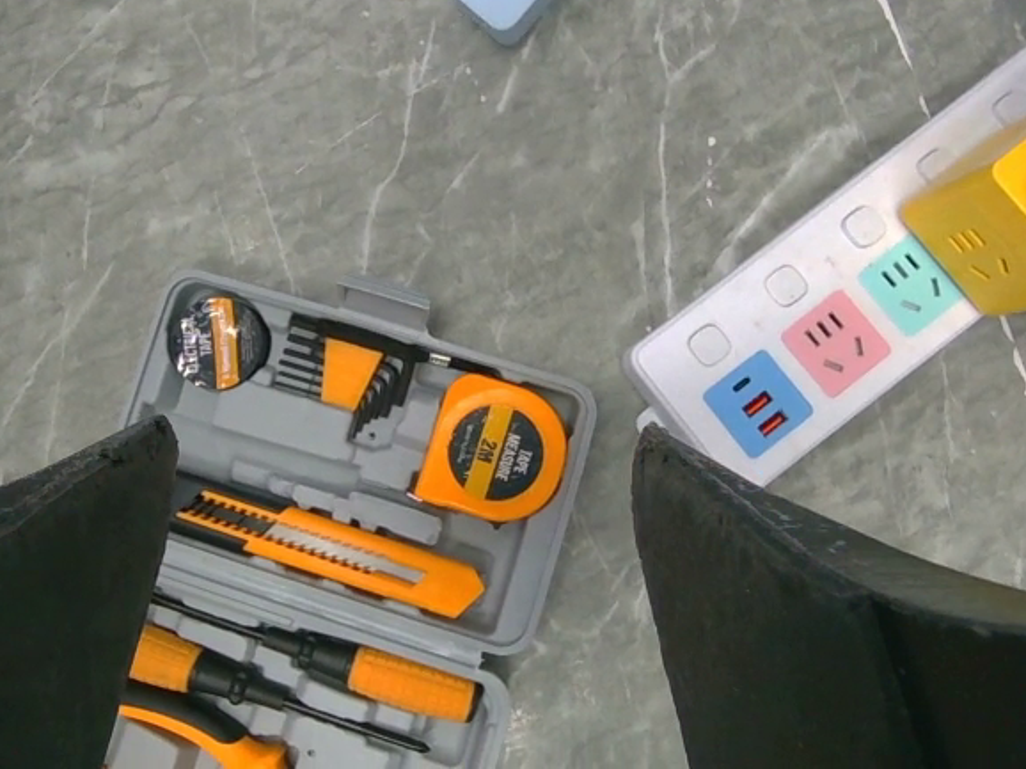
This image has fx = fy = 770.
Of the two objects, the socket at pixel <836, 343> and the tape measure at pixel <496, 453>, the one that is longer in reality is the tape measure.
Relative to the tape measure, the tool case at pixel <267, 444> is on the left in the image.
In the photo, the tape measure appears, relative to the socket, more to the left.
